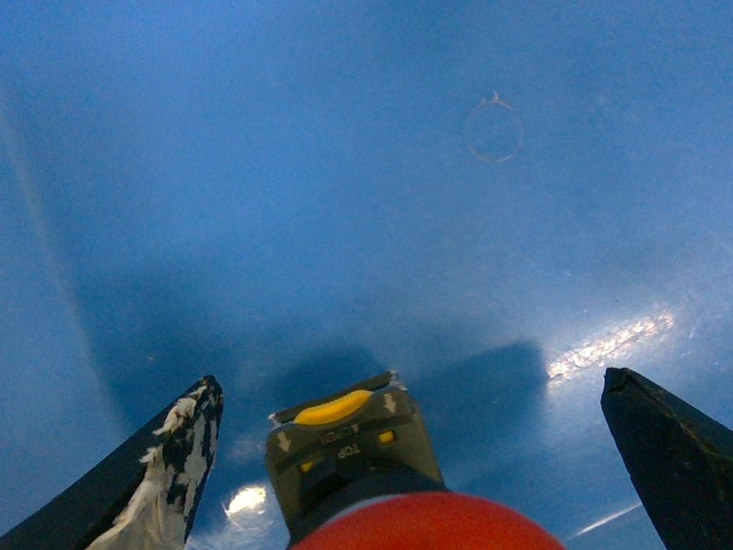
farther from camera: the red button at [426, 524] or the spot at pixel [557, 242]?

spot at pixel [557, 242]

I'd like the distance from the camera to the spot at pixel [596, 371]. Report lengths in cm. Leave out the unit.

12.0

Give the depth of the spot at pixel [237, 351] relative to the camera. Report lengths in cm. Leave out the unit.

11.1

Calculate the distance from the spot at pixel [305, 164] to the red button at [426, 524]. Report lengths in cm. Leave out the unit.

8.7

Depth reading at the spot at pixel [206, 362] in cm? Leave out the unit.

11.0

